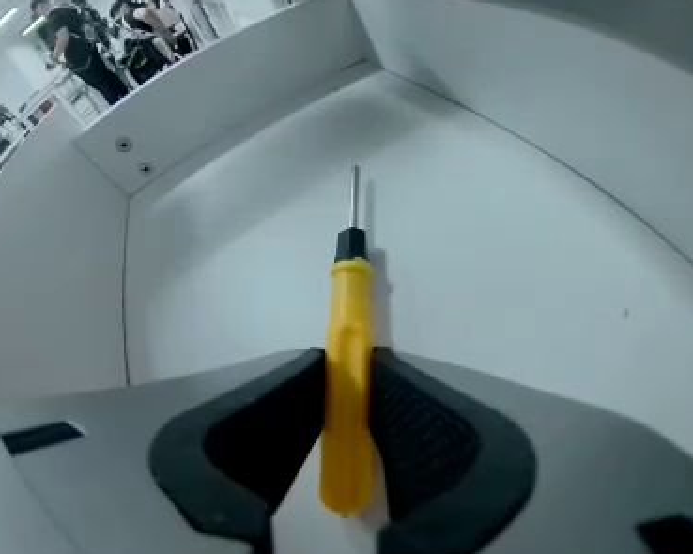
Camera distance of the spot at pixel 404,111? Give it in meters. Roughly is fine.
0.19 m.
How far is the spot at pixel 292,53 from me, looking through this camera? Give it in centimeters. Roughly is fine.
21 cm.
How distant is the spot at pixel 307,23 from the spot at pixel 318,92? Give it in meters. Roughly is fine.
0.07 m.
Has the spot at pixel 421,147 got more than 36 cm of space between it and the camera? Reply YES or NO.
NO.
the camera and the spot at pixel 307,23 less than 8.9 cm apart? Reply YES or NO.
NO.
